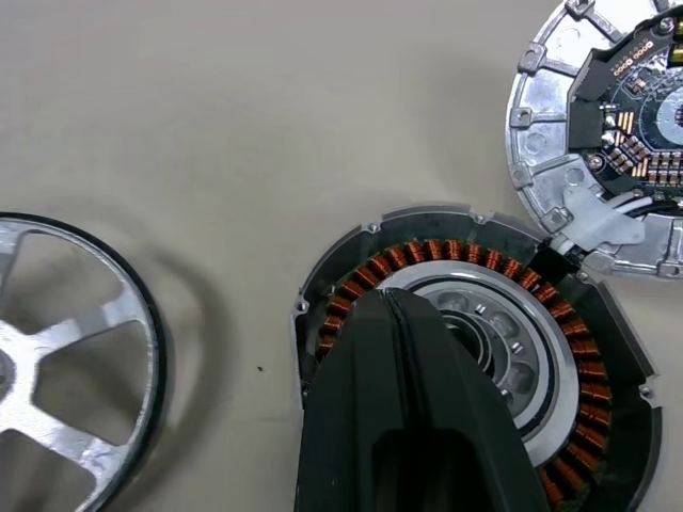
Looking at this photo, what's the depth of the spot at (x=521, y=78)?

about 4.4 in

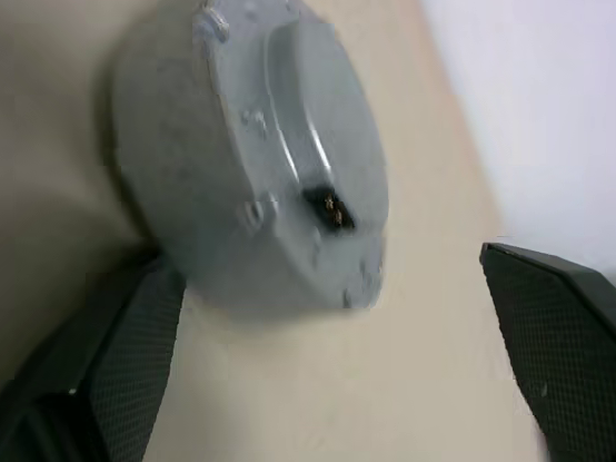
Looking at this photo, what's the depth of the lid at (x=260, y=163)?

about 3.0 in

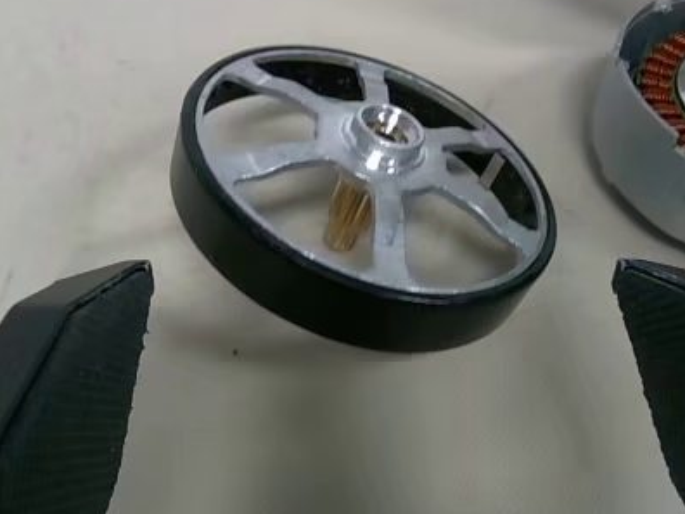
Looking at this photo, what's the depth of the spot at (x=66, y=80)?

about 6.7 in

